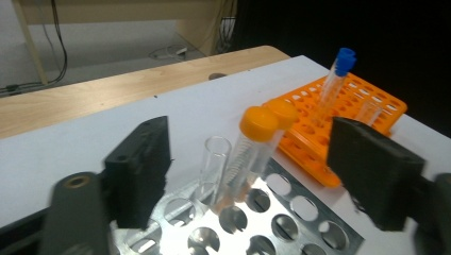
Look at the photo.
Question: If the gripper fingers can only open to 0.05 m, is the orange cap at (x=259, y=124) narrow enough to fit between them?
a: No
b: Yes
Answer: b

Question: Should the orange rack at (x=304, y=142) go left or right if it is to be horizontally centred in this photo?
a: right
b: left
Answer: b

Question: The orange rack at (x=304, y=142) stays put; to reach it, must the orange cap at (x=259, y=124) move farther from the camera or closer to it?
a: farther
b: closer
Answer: a

